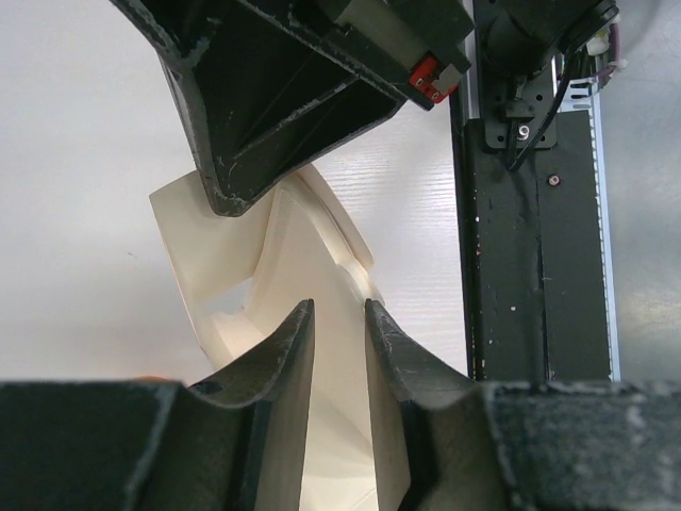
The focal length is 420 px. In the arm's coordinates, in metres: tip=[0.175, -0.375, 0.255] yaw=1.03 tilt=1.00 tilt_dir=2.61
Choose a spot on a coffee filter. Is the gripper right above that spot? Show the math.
Coffee filter: at (310, 245)
Where the gripper would land: (339, 308)
Offset right in the picture ≈ -0.012 m
Offset up in the picture ≈ 0.026 m
Picture right, in the arm's axes = (cos(yaw), sin(yaw)) = (cos(1.03), sin(1.03)) = (0.515, 0.857)
Picture up, in the arm's axes = (-sin(yaw), cos(yaw)) = (-0.857, 0.515)
Move = offset right × picture right + offset up × picture up = -0.012 × (0.515, 0.857) + 0.026 × (-0.857, 0.515) = (-0.028, 0.003) m
New position = tip + move = (0.175, -0.375) + (-0.028, 0.003) = (0.147, -0.372) m
Length of the move = √((-0.028)² + 0.003²) = 0.028 m
Lined up (within 0.02 m)? 0.028 ≥ 0.02, so no
